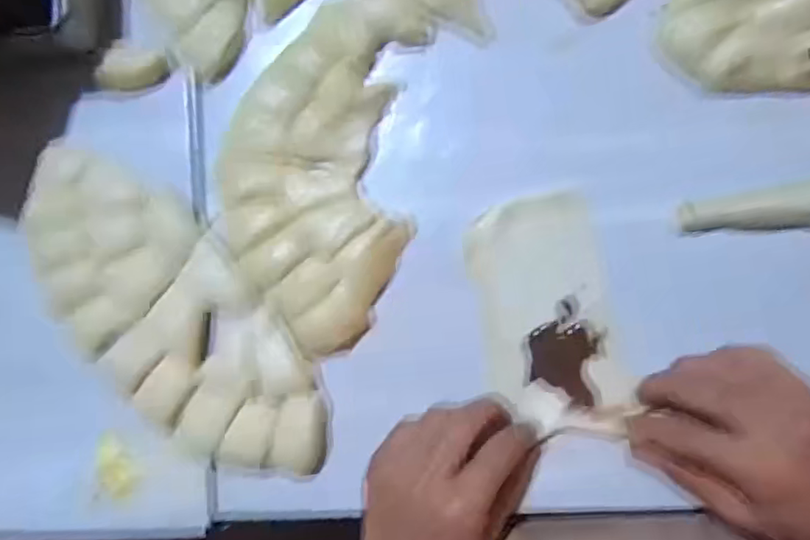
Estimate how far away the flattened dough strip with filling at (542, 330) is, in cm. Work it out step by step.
Edges: (539, 194), (609, 438)
Actual span ≈ 16.5 cm
Span in pixels = √((609 - 539)² + (438 - 194)²) = 254 px
Focal length ≈ 590 px
Distance from the camera = focal length × actual span / span in pixels = 590 × 16.5 / 254 = 38.3 cm
